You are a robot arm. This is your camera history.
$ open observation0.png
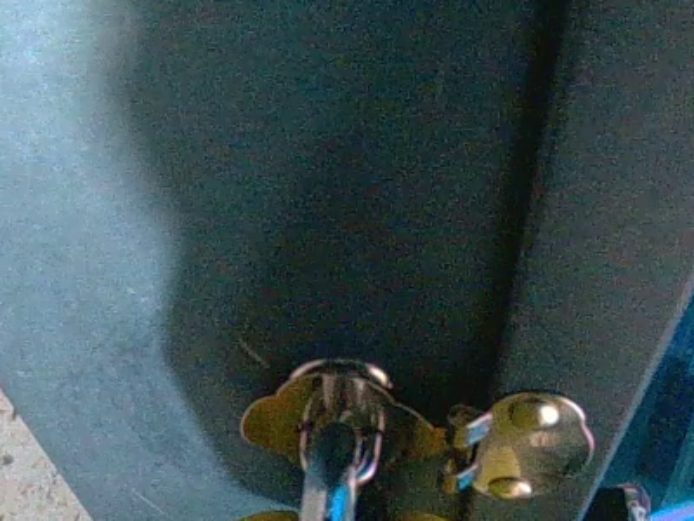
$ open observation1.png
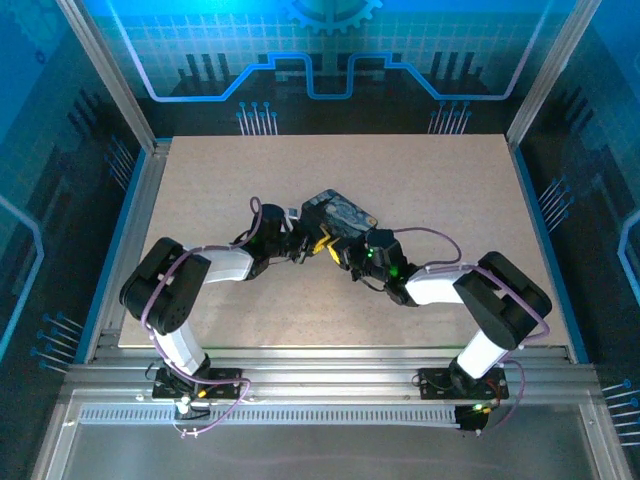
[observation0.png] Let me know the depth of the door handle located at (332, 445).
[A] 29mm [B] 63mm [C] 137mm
B
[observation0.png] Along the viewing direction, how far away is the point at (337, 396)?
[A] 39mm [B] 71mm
B
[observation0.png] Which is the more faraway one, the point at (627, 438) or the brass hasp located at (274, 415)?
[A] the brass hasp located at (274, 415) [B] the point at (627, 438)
B
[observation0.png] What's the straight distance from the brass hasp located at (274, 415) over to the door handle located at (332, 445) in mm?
14mm
